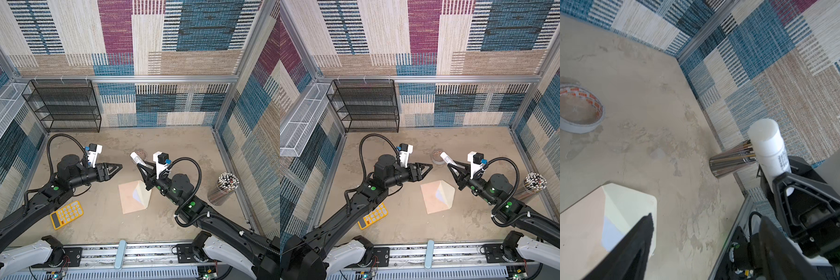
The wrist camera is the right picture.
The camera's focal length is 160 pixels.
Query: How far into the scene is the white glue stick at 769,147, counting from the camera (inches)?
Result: Looks like 4.8 in.
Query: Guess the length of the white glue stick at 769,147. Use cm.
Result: Maybe 5.1 cm.
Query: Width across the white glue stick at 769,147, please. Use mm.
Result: roughly 24 mm
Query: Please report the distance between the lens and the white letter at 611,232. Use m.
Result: I'd estimate 0.275 m.
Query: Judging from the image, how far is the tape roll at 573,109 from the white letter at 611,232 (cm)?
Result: ~23.5 cm
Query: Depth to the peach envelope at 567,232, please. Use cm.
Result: The peach envelope at 567,232 sits about 23.5 cm away.
